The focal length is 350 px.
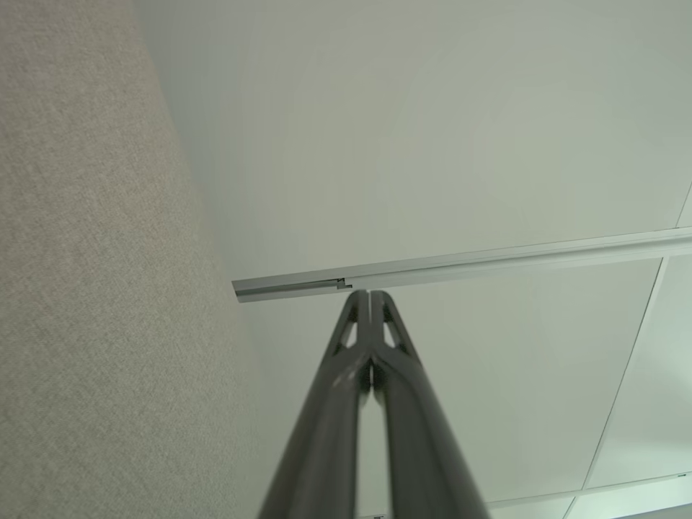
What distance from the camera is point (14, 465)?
0.15 meters

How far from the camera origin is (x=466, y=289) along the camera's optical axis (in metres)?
0.81

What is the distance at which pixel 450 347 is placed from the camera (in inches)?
35.22

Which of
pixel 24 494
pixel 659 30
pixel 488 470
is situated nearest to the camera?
pixel 24 494

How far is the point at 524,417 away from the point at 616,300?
0.46 m

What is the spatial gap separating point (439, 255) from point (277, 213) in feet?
1.15

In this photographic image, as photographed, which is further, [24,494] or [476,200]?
[476,200]

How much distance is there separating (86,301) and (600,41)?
30.59 inches

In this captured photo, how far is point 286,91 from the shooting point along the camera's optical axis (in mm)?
609

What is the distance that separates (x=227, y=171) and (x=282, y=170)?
0.10m

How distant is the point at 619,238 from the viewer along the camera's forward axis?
732 mm

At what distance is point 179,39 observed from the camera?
0.57 meters

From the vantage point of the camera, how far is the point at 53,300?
0.621 ft

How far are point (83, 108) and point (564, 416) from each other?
1310mm

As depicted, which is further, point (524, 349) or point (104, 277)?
point (524, 349)

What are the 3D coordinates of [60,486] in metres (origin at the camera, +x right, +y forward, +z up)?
(-0.139, 0.172, -0.110)

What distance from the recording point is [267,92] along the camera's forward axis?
60.9 centimetres

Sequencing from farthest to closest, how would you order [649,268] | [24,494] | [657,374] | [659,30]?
1. [657,374]
2. [649,268]
3. [659,30]
4. [24,494]

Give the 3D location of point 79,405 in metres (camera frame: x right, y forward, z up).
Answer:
(-0.141, 0.192, -0.078)

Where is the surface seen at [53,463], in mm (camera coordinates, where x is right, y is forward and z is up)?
(-140, 171, -98)

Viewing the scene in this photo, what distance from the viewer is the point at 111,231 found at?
242 millimetres

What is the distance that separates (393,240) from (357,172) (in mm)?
161

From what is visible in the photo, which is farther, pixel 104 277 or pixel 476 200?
pixel 476 200
